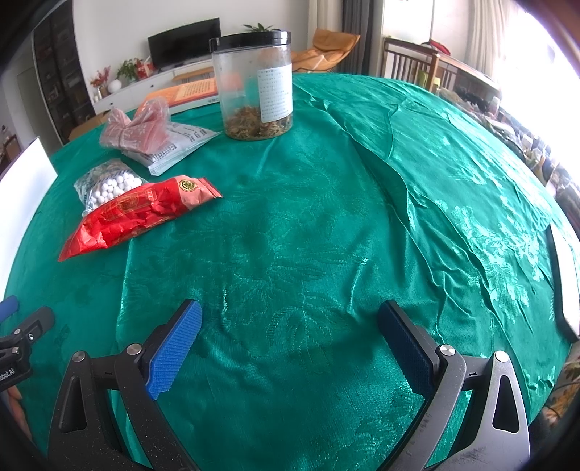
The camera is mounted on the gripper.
Along the viewing direction, how far away is the spot at pixel (307, 135)?
(a) 22.2 centimetres
(b) 12.9 centimetres
Answer: a
Does the spot at pixel (434, 365) lie farther from the camera than the spot at pixel (239, 89)?
(a) Yes
(b) No
Answer: b
is the spot at pixel (446, 293) nearer to camera compared to the spot at pixel (433, 245)
(a) Yes
(b) No
Answer: a
How far does the spot at pixel (389, 180) lie from the point of view of this shot?
(a) 61.9 centimetres
(b) 16.6 centimetres
(c) 119.6 centimetres
(d) 32.0 centimetres
Answer: b
What's the camera's distance to the spot at pixel (246, 412)?
(a) 8.0 centimetres
(b) 5.0 centimetres
(c) 20.4 centimetres
(d) 12.8 centimetres
Answer: a
Tell me the distance between the spot at pixel (246, 412) and the spot at pixel (434, 365).
(a) 12.5 centimetres
(b) 8.2 centimetres
Answer: b
